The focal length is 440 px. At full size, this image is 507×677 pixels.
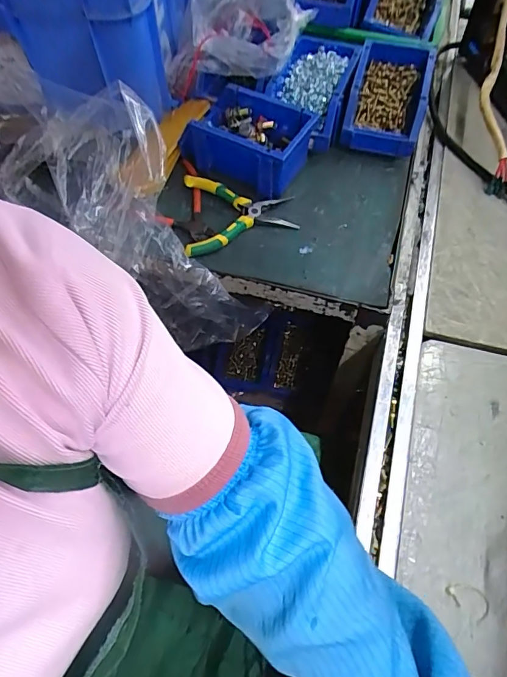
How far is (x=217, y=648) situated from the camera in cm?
45.7

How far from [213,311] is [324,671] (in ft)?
1.35

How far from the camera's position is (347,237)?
1.824ft

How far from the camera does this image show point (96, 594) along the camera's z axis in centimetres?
25.8

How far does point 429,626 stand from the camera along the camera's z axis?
0.30 metres

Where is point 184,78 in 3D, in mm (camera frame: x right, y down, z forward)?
(-96, -361, 614)

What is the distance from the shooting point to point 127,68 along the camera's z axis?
56.6cm

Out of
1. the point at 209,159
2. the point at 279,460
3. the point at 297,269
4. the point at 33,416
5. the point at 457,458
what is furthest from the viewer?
the point at 209,159

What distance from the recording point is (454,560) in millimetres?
394

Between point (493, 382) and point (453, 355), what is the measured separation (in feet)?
0.16

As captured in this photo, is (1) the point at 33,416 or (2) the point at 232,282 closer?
(1) the point at 33,416

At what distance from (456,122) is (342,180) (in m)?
0.28

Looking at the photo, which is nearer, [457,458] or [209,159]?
[457,458]

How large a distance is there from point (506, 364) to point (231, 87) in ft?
1.58

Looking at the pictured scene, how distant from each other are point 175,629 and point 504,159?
2.214ft

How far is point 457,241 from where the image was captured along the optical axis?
0.58m

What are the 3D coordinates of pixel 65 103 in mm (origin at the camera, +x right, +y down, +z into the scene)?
(-242, -303, 570)

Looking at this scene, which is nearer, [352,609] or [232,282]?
[352,609]

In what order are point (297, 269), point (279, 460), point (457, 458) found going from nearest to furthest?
point (279, 460) < point (457, 458) < point (297, 269)

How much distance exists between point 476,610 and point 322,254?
15.21 inches

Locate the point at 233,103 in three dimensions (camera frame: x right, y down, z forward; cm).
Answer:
(-2.7, -31.5, 59.3)

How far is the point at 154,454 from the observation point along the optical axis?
9.30 inches

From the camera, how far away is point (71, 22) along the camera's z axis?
1.633ft
